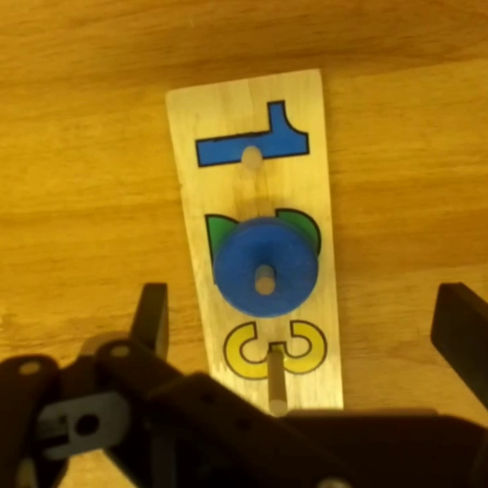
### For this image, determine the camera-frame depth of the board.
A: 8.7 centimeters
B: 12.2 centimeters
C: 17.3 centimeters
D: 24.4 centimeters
C

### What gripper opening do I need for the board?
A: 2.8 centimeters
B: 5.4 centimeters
B

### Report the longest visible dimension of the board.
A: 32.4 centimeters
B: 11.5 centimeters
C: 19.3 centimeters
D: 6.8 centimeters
B

